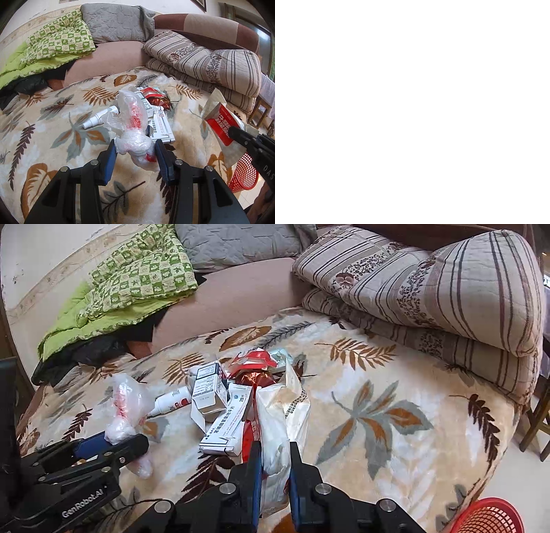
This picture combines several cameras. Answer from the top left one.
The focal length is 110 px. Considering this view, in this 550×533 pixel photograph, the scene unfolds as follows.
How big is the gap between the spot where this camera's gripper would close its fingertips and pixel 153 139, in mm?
86

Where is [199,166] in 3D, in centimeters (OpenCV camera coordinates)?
(12.5, 10.1, 16.5)

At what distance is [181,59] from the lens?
48.9cm

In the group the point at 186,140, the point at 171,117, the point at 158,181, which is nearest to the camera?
the point at 158,181

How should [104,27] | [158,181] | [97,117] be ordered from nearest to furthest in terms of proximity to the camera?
[158,181]
[97,117]
[104,27]

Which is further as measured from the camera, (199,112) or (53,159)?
(199,112)

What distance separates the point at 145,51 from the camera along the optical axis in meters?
0.651

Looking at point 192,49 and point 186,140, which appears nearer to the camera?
point 186,140

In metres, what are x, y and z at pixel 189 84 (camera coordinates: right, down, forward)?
(0.281, -0.160, 0.499)

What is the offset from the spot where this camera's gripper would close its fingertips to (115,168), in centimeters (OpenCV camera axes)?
(-3.7, 5.9, 3.5)

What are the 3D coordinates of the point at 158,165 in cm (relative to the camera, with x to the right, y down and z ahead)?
(2.3, 5.5, 10.7)

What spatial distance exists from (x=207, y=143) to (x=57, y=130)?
383 mm

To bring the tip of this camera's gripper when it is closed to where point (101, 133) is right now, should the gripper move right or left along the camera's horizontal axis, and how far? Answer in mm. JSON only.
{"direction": "left", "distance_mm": 80}

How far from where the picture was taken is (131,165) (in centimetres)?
17.3

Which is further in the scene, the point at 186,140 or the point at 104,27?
the point at 104,27

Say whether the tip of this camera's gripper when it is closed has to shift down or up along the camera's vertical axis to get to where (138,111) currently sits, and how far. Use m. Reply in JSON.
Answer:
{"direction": "up", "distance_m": 0.039}

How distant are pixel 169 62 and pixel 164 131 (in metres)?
0.480

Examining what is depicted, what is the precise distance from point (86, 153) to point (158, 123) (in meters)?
0.174

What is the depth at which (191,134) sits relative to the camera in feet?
0.760

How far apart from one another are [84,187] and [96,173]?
0.018m

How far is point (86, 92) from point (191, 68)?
0.496 meters

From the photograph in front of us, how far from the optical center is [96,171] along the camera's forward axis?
0.067 m

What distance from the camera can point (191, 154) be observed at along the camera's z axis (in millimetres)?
188

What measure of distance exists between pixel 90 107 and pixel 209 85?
0.553 meters

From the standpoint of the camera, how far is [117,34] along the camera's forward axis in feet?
1.946

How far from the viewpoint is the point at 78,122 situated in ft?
0.827

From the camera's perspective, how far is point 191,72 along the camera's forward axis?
1.481 ft
